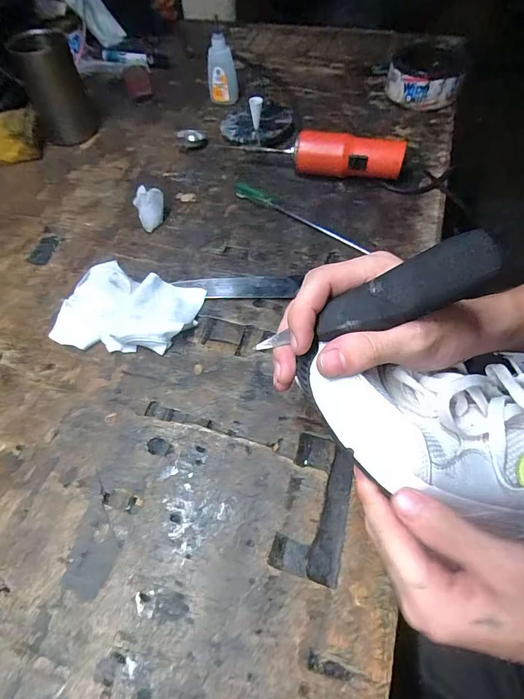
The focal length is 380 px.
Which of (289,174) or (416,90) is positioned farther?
(416,90)

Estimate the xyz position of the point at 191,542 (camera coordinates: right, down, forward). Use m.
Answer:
(-0.051, 0.140, 0.259)

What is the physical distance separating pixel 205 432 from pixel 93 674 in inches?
6.79

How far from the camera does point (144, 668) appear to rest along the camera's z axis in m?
0.217

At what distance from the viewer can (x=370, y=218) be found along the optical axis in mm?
457

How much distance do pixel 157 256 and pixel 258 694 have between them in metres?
0.396

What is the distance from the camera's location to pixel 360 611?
0.238m

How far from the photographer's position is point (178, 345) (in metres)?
0.358

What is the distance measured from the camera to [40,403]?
12.73 inches

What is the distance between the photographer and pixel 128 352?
35.0 cm

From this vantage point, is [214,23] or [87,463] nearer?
[87,463]

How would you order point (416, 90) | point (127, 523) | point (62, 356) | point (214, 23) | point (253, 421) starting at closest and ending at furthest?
1. point (127, 523)
2. point (253, 421)
3. point (62, 356)
4. point (416, 90)
5. point (214, 23)

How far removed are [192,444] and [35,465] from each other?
0.421 ft

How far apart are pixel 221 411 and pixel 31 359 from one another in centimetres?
19.4

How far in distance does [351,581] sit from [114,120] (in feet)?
2.306

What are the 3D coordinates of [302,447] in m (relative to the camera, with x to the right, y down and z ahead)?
(0.032, 0.080, 0.302)

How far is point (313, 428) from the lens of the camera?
310 millimetres

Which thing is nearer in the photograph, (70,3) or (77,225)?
(77,225)

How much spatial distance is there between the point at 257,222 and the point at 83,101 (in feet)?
1.212

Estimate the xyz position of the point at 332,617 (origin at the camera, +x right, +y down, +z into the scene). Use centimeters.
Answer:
(4.5, 17.4, 23.5)

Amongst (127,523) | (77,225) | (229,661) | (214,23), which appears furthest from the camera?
(214,23)

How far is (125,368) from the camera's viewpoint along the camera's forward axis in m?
0.344

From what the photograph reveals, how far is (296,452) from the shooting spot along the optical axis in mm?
300
